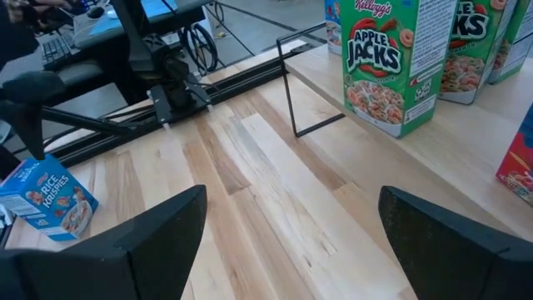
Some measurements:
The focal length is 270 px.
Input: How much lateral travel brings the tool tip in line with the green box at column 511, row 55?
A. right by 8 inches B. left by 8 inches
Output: A
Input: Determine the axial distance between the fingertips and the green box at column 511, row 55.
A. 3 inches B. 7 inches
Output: B
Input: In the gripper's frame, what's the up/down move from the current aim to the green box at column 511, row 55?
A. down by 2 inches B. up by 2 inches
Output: B
